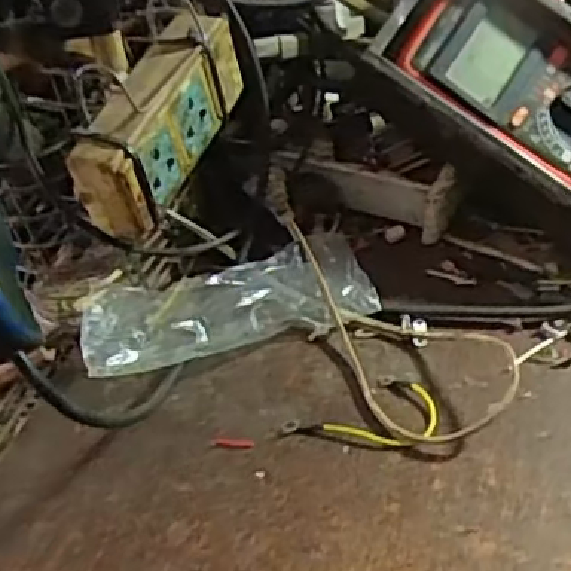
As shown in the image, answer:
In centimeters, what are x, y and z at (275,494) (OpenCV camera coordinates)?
(-0.5, 10.6, 42.3)

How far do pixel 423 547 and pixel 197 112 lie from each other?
10.03 inches

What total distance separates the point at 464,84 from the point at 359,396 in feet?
0.63

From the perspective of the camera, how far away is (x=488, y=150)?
48.0 cm

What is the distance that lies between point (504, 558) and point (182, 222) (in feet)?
0.90

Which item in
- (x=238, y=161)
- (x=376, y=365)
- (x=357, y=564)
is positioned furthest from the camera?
(x=238, y=161)

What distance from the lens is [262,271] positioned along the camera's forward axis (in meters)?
0.51

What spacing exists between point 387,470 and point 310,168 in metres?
0.21

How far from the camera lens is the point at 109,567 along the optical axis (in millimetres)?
398

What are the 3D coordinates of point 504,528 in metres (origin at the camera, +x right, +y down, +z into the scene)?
(0.107, 0.118, 0.402)

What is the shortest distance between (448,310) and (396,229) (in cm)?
7.3

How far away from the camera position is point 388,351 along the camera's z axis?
1.596 ft

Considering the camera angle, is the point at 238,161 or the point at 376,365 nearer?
the point at 376,365

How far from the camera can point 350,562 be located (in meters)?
0.39

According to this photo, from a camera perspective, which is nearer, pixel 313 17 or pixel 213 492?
pixel 213 492

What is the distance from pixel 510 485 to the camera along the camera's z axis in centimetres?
41.9

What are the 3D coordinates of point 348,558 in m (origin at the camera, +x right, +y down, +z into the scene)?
(0.030, 0.130, 0.394)

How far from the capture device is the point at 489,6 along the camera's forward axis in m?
0.51

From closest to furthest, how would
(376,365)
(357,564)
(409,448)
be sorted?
1. (357,564)
2. (409,448)
3. (376,365)

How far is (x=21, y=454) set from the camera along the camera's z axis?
45.6 centimetres

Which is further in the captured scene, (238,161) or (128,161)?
(238,161)

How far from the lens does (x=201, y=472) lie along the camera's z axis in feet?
1.43

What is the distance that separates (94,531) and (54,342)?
0.12 m
